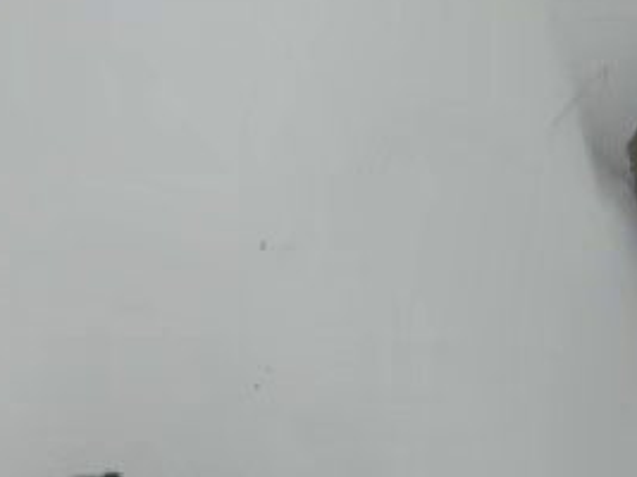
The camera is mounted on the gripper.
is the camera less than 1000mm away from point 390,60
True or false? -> true
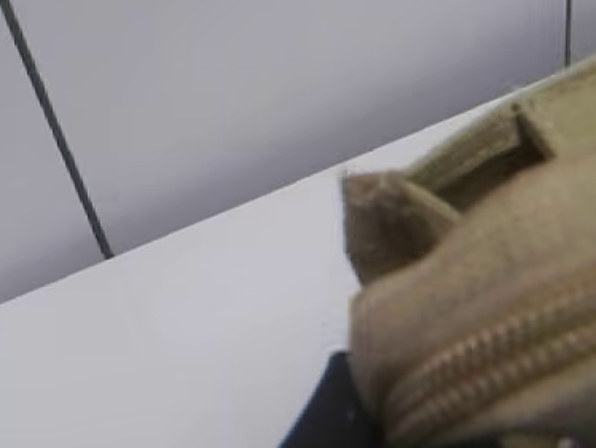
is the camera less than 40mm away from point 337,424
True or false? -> false
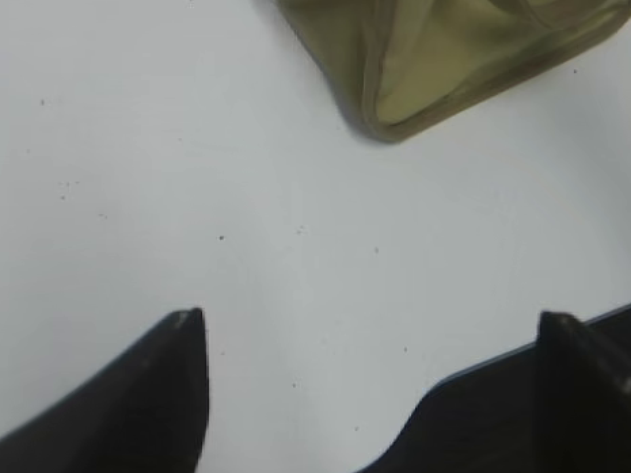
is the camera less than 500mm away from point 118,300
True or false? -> true
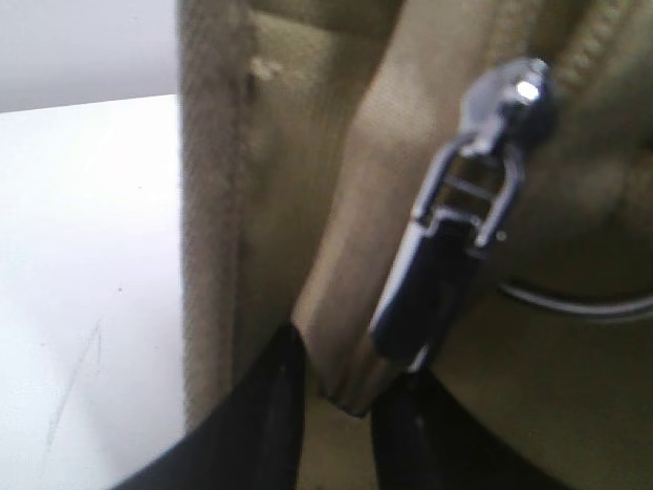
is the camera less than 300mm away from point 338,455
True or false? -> true
